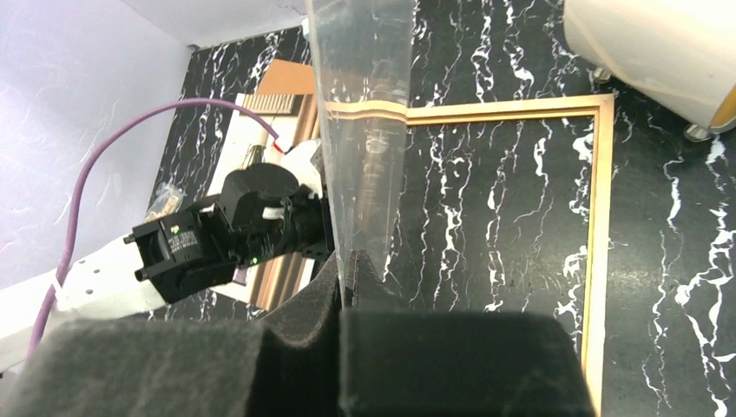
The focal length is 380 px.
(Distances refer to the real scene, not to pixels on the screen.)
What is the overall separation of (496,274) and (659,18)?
30.5 centimetres

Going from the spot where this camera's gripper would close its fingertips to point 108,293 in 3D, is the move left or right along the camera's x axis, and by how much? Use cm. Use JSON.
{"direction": "left", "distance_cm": 22.1}

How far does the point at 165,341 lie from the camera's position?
0.105 feet

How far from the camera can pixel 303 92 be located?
0.717 meters

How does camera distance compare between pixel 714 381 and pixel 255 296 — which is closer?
pixel 714 381

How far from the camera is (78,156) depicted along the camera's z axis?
29.81 inches

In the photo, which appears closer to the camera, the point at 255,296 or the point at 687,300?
the point at 687,300

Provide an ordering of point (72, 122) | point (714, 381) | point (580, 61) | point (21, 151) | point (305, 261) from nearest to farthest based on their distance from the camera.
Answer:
point (714, 381) < point (580, 61) < point (305, 261) < point (21, 151) < point (72, 122)

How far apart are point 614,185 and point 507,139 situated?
14.3cm

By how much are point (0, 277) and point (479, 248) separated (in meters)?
0.817

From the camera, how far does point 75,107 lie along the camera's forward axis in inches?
29.52

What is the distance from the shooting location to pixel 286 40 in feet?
2.566

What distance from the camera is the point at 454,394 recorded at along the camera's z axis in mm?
30

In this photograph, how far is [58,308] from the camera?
31.5 cm

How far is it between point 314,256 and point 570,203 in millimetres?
330

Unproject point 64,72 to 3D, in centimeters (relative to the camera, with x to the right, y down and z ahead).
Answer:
(-59.9, -27.5, 73.4)

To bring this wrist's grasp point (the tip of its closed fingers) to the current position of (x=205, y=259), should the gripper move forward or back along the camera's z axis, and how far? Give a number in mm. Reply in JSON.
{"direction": "forward", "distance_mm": 209}

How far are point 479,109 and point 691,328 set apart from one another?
355 millimetres

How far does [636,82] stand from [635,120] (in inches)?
3.51

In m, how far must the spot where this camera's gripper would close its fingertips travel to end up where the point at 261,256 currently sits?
0.287

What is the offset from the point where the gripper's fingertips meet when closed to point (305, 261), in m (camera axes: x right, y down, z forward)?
(-0.096, 0.063, 0.466)

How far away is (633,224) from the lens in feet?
1.401

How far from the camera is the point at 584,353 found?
0.417 m

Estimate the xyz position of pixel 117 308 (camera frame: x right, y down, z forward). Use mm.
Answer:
(-231, 89, 343)

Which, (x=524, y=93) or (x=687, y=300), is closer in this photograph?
(x=687, y=300)

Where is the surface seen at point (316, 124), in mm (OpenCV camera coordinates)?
(-94, -158, 679)

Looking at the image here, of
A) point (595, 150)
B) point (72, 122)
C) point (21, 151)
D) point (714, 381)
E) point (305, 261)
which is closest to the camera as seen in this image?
point (714, 381)
